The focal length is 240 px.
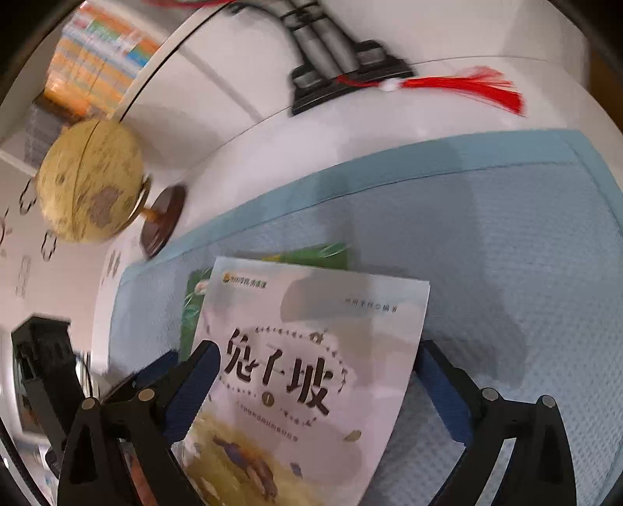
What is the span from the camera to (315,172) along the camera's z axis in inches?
7.55

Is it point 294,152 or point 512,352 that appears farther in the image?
point 294,152

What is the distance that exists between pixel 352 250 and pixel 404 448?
119 millimetres

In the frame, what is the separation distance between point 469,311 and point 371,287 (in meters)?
0.055

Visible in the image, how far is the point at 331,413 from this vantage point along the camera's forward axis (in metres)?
0.117

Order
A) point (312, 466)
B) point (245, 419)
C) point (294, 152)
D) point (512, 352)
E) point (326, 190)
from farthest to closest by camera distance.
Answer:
point (294, 152) → point (326, 190) → point (245, 419) → point (312, 466) → point (512, 352)

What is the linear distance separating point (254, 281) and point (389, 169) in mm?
127

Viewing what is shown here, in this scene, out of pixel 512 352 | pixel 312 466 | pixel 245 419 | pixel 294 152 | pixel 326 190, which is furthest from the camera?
pixel 294 152

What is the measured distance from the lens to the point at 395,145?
0.521 feet

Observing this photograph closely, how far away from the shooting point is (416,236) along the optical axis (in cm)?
12.8

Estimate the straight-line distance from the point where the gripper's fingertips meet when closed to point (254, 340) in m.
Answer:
0.050

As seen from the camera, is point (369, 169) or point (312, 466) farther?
point (369, 169)

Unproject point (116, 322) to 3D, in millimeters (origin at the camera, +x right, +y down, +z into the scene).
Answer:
(-394, 93, 353)

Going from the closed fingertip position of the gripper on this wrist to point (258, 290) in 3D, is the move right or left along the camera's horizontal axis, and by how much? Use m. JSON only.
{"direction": "left", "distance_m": 0.041}

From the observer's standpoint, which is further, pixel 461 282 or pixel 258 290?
pixel 258 290

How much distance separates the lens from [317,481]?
0.343 ft

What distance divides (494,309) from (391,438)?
0.279 ft

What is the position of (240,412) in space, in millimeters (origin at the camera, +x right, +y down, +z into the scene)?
(-52, 96, 144)

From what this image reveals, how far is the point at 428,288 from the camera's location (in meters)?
0.112

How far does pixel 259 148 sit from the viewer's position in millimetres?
256

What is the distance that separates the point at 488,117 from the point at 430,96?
0.060 meters

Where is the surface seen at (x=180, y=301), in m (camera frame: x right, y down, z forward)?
(-0.144, 0.028, 0.230)

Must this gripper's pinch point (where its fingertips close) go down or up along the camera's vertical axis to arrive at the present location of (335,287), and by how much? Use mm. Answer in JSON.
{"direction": "up", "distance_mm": 29}

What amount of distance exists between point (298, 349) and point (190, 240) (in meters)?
0.202

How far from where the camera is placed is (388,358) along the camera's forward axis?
0.112 m

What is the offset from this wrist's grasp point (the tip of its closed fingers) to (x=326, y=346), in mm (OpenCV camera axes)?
(6, 3, 2)

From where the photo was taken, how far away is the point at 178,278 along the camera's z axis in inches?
9.76
